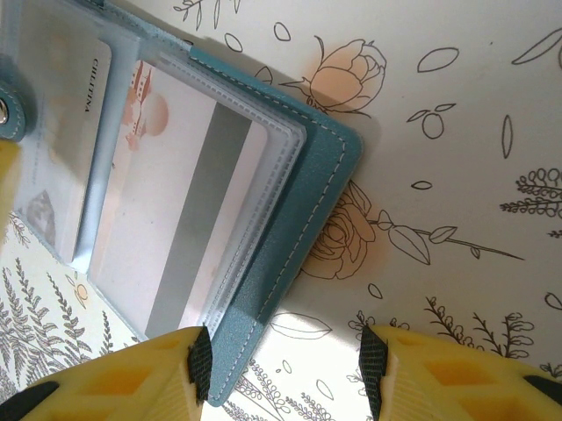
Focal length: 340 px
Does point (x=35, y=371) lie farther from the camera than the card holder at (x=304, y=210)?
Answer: Yes.
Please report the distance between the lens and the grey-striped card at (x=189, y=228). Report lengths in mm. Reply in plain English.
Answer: The depth is 103 mm.
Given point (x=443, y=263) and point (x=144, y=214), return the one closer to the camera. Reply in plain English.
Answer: Point (x=443, y=263), by the look of it.
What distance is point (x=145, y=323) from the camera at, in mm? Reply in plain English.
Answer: 123 mm or so.
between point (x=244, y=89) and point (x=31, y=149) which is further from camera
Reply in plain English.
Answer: Point (x=31, y=149) is farther.
